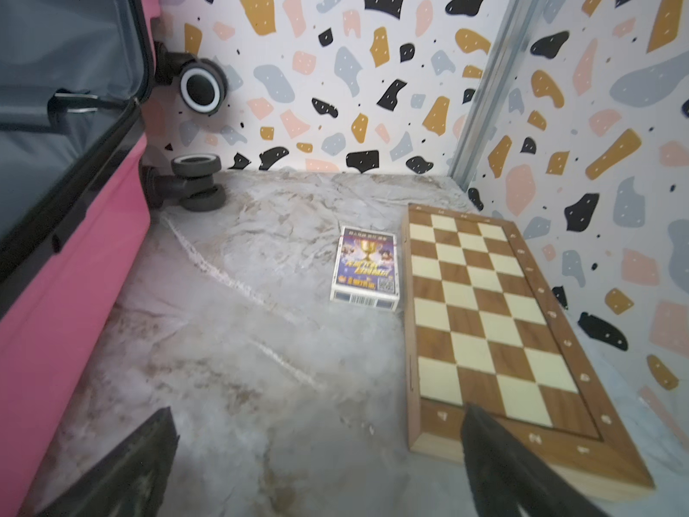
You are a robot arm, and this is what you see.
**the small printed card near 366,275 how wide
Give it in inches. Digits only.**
2.2

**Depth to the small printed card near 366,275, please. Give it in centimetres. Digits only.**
26.2

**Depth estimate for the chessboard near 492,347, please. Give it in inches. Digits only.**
7.9

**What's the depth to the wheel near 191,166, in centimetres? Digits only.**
31.3

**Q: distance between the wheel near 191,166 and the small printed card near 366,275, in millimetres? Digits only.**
216

